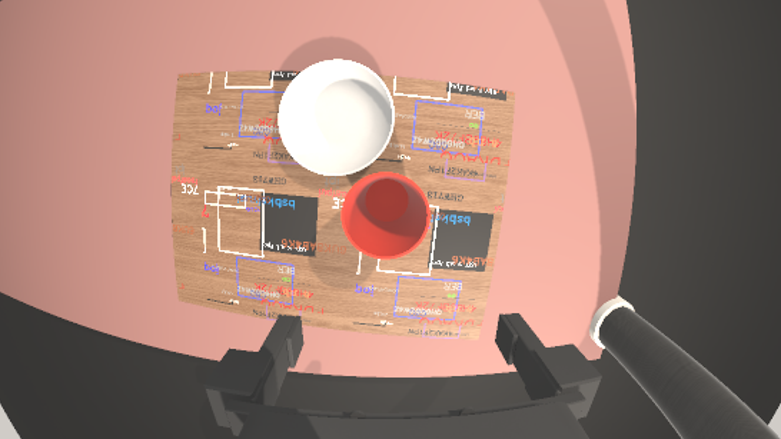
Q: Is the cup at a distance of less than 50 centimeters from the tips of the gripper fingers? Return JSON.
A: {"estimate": true}
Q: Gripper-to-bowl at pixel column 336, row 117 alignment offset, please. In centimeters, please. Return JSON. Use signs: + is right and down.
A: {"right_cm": -6.8, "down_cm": -12.8}
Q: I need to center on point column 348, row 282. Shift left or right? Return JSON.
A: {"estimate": "left"}
